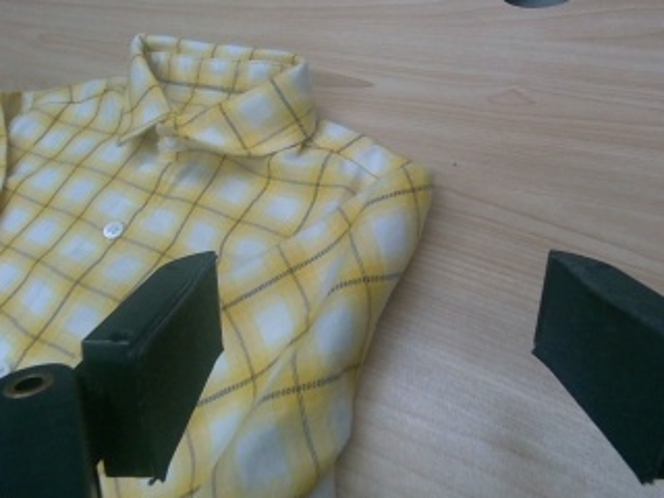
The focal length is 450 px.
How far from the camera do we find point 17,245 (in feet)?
0.818

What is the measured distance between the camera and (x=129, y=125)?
26.7 centimetres

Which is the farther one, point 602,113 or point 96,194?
point 96,194

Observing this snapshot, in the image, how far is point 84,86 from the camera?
1.018ft

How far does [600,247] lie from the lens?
0.166 metres

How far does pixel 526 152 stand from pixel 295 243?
0.110 metres

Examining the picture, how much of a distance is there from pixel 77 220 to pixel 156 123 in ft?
0.224

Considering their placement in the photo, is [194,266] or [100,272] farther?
[100,272]

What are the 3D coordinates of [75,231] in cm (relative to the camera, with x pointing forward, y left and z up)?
(24.1, 13.6, 0.9)

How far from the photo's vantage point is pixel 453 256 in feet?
0.589

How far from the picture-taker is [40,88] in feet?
1.118

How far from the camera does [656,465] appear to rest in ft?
0.221

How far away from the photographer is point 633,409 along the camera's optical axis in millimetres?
71

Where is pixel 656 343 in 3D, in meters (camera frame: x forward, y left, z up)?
(0.066, -0.049, -0.014)

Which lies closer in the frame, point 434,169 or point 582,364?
point 582,364

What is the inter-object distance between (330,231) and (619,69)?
16.1 cm

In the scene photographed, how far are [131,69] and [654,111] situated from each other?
278 millimetres

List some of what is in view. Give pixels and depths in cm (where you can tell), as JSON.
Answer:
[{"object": "dark disc", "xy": [532, 3]}, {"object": "shirt", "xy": [160, 208], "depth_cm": 23.3}]
